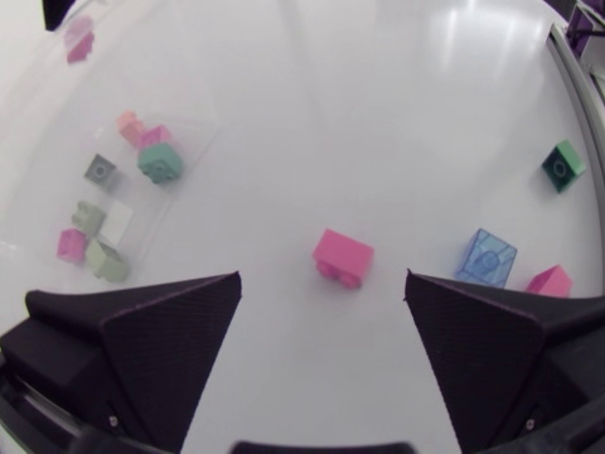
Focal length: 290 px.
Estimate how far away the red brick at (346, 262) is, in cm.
16.8
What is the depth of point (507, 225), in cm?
18.2
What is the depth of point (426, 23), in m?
0.306
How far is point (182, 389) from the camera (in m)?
0.060
